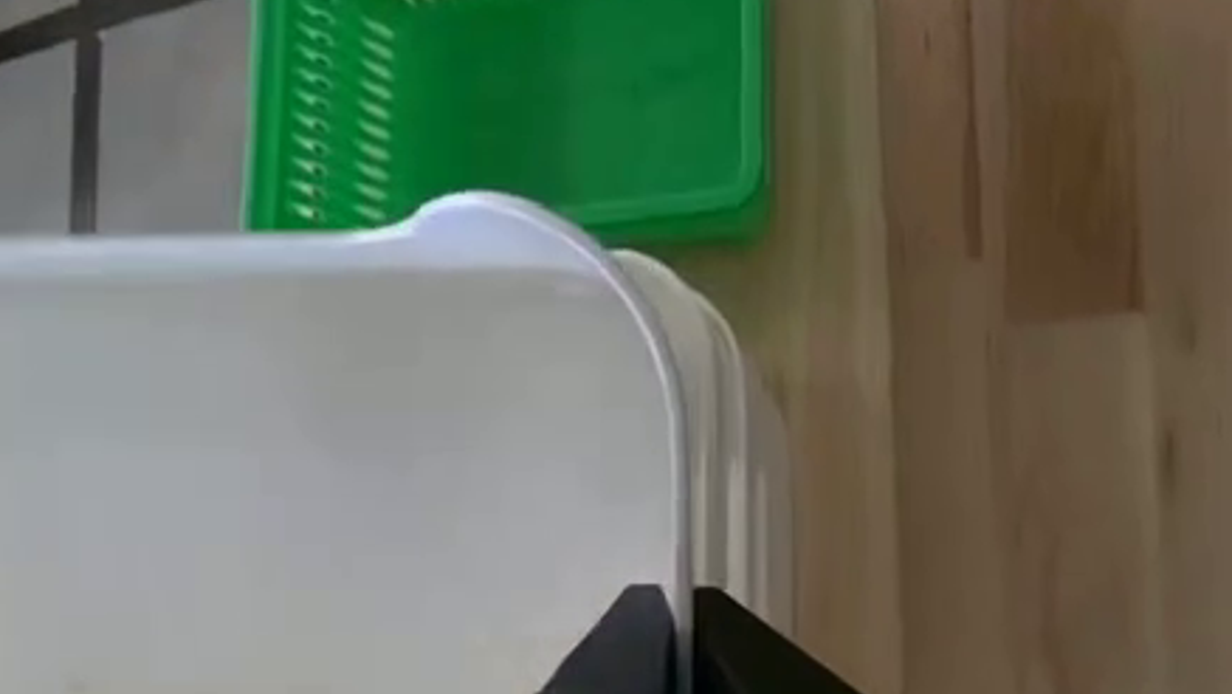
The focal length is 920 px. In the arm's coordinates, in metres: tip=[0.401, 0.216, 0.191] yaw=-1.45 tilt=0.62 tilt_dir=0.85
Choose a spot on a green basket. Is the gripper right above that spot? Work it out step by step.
Green basket: at (548, 80)
Going straight down, the gripper lands at: (914, 591)
Offset right in the image ≈ -0.123 m
Offset up in the image ≈ 0.190 m
Image right, in the arm's axes = (cos(yaw), sin(yaw)) = (cos(-1.45), sin(-1.45)) = (0.121, -0.993)
Image up, in the arm's axes = (-sin(yaw), cos(yaw)) = (0.993, 0.121)
Move = offset right × image right + offset up × image up = -0.123 × (0.121, -0.993) + 0.190 × (0.993, 0.121) = (0.174, 0.145) m
Goal = tip + move = (0.401, 0.216) + (0.174, 0.145) = (0.575, 0.361) m
Length of the move = √(0.174² + 0.145²) = 0.226 m
Lined up (within 0.02 m)? 0.226 ≥ 0.02, so no
